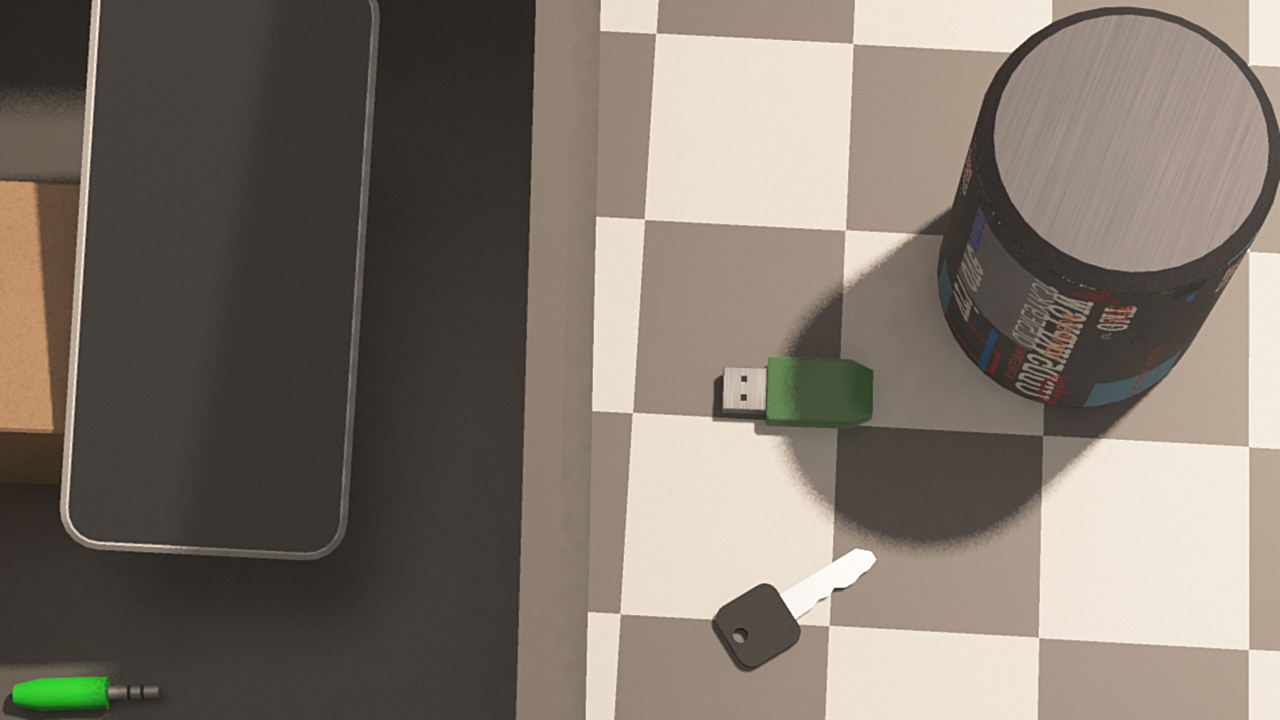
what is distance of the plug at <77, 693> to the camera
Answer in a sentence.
Its depth is about 30.4 in.
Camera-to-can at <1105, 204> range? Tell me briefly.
27.7 in.
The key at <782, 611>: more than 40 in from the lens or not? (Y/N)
N
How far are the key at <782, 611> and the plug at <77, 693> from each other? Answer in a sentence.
My estimate is 7.4 in.
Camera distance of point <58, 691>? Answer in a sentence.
I'd estimate 30.4 in.
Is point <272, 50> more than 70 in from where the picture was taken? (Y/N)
N
